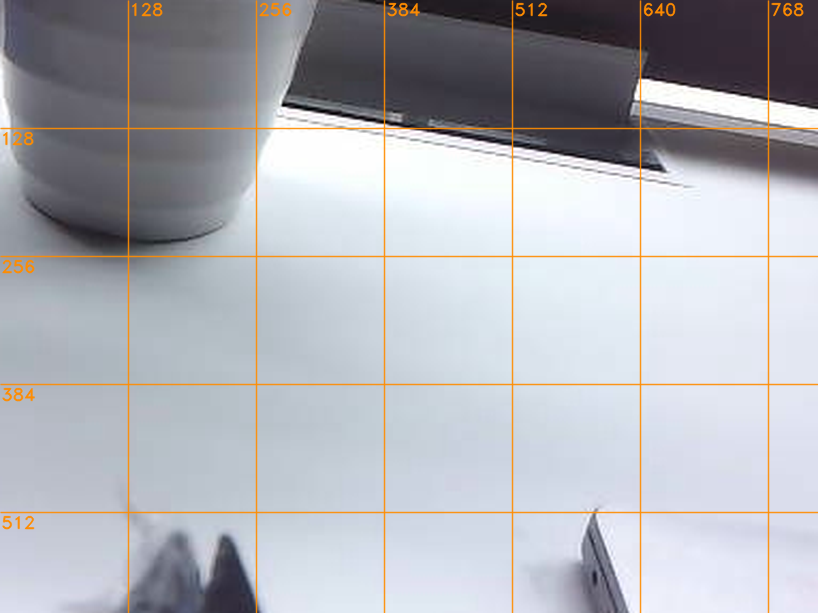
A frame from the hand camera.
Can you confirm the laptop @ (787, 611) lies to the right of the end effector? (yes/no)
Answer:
Yes.
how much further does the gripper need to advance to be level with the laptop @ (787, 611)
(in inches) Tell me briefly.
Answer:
5.2 in.
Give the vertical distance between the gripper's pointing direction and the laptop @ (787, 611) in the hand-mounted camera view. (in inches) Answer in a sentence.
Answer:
Moving 6.9 in down aligns it.
